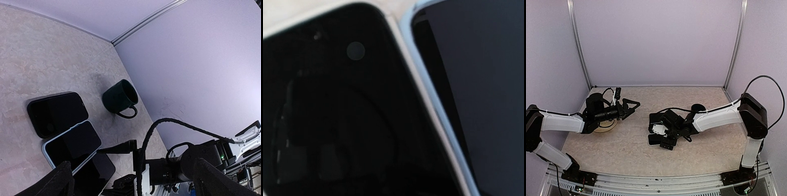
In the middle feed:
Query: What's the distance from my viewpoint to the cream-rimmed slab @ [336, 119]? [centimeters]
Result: 9.4 centimeters.
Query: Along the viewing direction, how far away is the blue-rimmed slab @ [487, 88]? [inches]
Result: 4.6 inches.
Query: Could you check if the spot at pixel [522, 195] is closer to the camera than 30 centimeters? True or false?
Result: True.
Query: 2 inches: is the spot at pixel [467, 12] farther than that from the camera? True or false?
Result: True.
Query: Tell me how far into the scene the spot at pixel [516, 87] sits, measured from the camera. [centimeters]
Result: 12.1 centimeters.
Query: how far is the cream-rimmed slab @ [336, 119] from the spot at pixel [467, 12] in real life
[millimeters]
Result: 76 millimeters.
